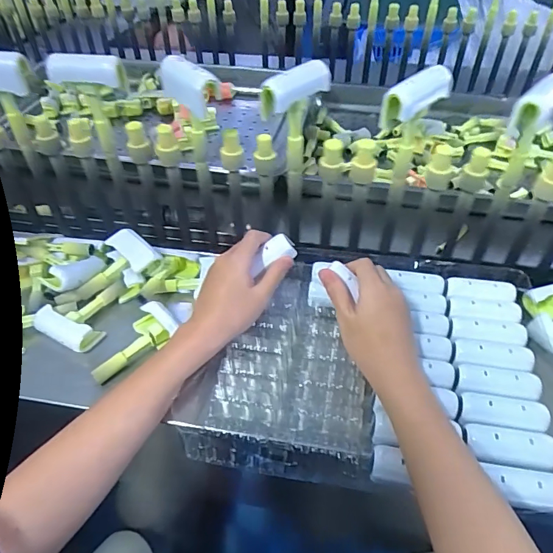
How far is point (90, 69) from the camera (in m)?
0.430
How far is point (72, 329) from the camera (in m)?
0.482
